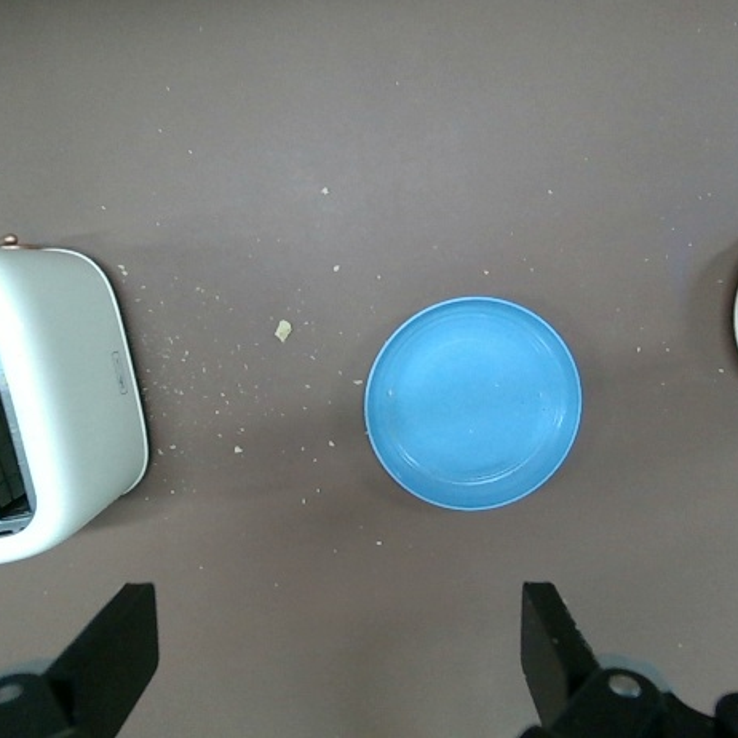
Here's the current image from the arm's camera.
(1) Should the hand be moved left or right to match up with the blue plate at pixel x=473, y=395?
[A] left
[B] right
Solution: B
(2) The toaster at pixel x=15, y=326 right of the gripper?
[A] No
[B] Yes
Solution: A
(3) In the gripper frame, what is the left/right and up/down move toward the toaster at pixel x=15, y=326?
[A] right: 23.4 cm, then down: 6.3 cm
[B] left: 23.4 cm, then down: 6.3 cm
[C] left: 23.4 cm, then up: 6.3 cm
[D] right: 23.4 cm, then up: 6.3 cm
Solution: C
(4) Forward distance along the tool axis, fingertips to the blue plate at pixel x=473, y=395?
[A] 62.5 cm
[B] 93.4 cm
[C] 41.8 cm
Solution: C
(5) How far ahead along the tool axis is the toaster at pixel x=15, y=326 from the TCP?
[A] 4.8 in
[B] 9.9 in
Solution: B
